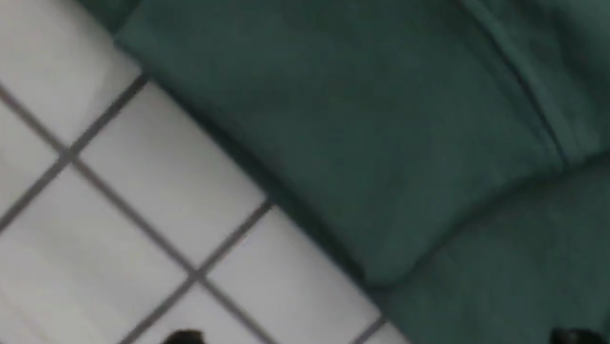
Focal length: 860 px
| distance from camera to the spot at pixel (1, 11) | 8in |
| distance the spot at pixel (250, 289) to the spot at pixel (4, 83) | 3in |
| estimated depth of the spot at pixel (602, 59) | 8in |
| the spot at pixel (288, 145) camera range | 8in |
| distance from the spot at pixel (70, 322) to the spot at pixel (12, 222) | 1in |
